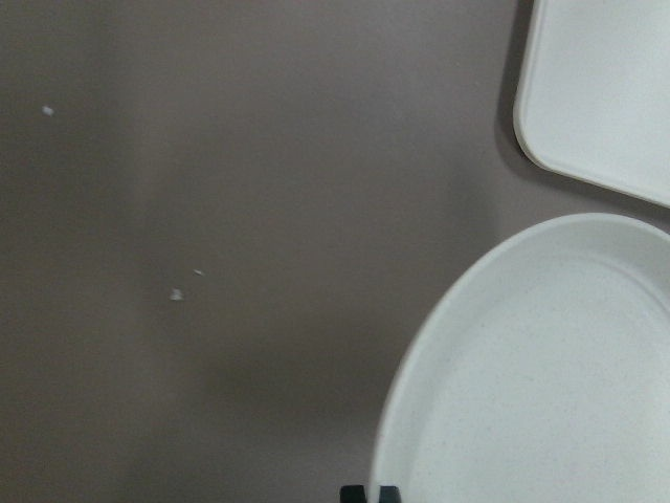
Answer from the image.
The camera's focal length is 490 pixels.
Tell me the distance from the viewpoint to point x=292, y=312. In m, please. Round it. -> Approximately 0.27 metres.
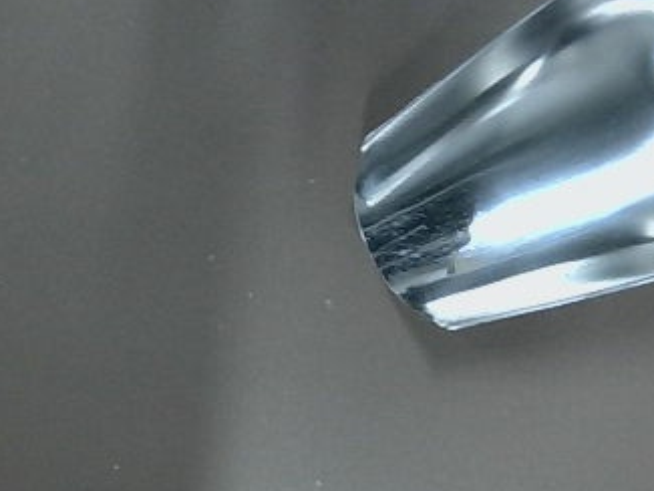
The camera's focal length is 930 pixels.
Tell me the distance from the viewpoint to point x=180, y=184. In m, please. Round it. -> Approximately 0.33 metres.
